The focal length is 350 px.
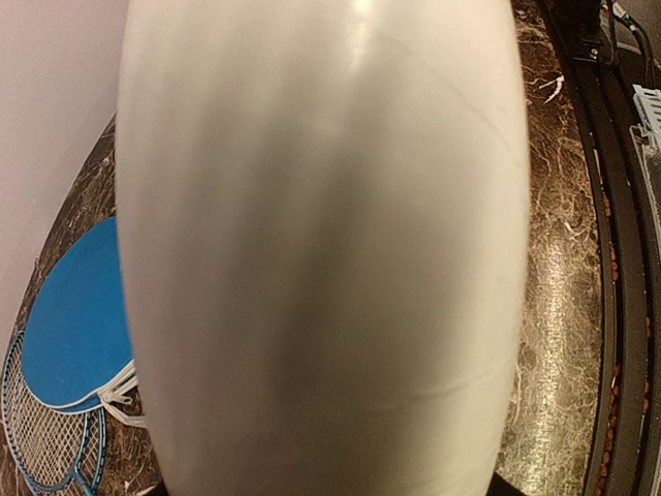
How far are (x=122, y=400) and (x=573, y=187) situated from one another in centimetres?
44.0

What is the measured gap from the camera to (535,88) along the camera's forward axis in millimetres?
292

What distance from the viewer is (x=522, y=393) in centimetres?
19.5

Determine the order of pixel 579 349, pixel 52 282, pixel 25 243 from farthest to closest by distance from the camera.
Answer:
1. pixel 25 243
2. pixel 52 282
3. pixel 579 349

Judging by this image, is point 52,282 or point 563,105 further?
point 52,282

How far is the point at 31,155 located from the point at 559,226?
2.333 ft

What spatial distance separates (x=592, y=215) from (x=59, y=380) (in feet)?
1.661

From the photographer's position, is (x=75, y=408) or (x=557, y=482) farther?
(x=75, y=408)

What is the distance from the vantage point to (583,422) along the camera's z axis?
171mm

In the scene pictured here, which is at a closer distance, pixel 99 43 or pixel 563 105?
pixel 563 105

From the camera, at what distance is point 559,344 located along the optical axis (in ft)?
0.653

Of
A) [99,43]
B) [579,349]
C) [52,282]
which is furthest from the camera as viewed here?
[99,43]

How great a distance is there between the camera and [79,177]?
0.497 meters

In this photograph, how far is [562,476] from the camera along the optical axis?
16.0 centimetres

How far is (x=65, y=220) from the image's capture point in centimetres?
45.5

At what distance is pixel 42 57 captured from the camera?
0.414 meters

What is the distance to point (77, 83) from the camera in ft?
1.618

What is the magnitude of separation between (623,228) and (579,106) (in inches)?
5.46

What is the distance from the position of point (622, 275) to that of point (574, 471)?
14.5 cm

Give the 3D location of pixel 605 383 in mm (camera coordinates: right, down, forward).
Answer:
(194, 92, 175)

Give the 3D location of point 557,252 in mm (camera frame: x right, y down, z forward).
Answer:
(176, 3, 225)

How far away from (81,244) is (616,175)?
573 mm

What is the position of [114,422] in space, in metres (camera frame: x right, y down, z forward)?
(-0.204, 0.170, 0.279)
